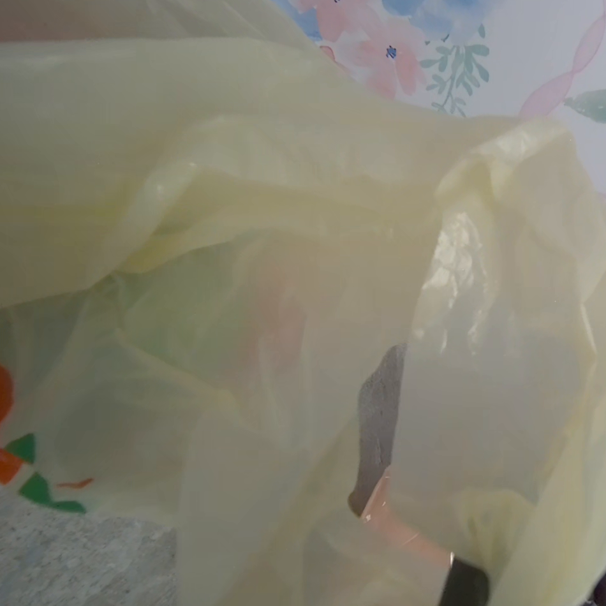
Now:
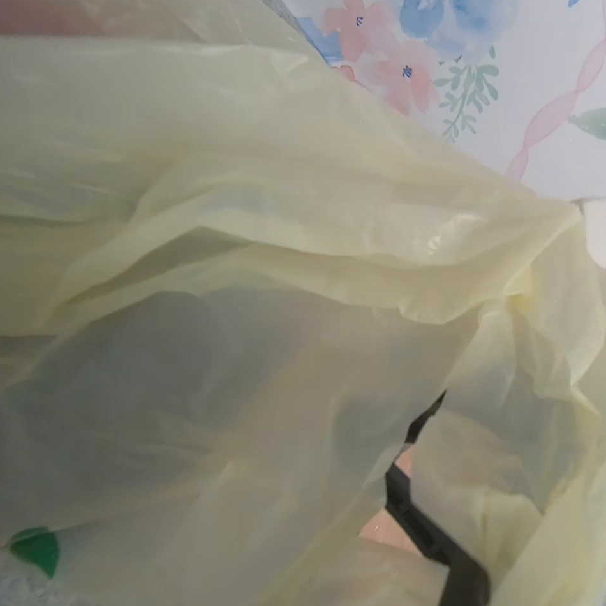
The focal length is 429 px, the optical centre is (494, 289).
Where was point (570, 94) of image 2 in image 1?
[566, 75]
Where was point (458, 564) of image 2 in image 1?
on the gripper
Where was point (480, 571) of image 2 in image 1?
on the gripper
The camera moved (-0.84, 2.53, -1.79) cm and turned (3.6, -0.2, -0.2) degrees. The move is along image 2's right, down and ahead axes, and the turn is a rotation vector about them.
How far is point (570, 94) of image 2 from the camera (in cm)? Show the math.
Match in image 1: (566, 75)
Lens distortion: small, but non-square pixels can throw off triangulation
Estimated depth ≈ 53.5 cm
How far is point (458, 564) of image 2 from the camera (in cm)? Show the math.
Match in image 1: it moves with the camera, so can't triangulate
Estimated depth ≈ 7.8 cm
